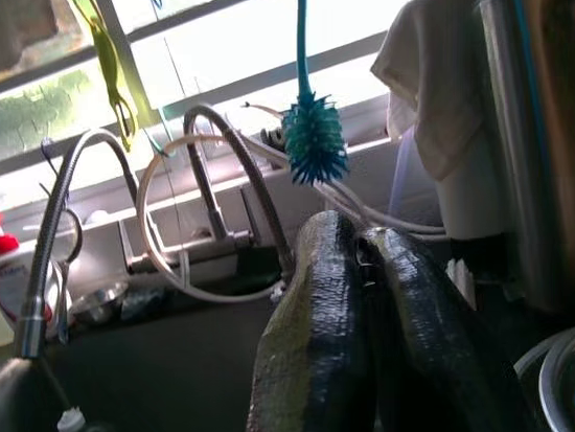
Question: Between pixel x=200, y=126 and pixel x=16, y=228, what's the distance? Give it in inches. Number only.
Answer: 13.1

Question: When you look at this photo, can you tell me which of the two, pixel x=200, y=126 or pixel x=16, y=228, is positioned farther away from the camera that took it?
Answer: pixel x=16, y=228

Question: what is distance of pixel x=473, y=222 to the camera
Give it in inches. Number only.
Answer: 16.1

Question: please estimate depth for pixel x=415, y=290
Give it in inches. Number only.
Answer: 2.6

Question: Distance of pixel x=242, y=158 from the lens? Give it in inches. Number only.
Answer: 16.3

